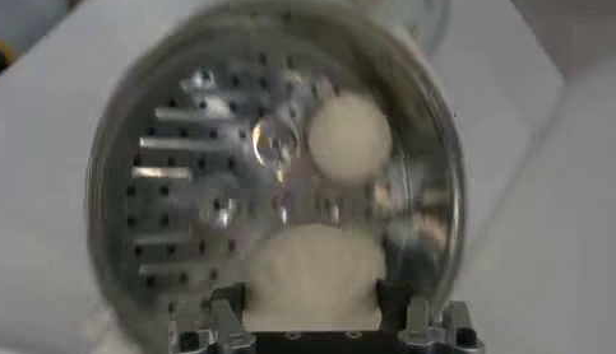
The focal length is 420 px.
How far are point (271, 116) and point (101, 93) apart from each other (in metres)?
0.208

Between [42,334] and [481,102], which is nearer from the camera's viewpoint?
[42,334]

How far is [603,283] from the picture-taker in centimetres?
47.9

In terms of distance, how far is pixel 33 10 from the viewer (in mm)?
854

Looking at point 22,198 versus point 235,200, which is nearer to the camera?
point 235,200

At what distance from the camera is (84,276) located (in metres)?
0.424

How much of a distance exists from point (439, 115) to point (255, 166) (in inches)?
6.30

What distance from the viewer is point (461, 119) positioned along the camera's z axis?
0.653 m

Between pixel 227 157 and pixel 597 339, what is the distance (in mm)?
429

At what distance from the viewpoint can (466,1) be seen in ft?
2.200

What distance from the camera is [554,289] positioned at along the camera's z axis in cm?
51.5

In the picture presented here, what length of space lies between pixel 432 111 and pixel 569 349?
1.044 feet

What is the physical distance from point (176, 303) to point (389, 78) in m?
0.257

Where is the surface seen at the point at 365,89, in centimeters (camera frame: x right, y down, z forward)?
(5.2, -7.9, 39.0)

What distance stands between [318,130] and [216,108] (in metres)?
0.090

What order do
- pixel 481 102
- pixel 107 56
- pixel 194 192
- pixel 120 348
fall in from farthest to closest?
pixel 481 102
pixel 107 56
pixel 194 192
pixel 120 348

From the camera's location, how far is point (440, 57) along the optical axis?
64.1 centimetres

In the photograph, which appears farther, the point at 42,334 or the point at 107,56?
the point at 107,56

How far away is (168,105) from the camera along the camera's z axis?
1.066 ft

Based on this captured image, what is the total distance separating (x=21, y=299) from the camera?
0.398 m

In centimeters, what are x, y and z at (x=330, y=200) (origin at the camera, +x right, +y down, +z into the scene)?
(2.1, 2.2, 38.5)

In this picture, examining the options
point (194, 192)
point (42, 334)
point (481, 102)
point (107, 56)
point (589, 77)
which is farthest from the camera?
point (589, 77)

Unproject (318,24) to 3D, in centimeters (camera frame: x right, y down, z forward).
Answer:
(0.7, -11.7, 33.0)
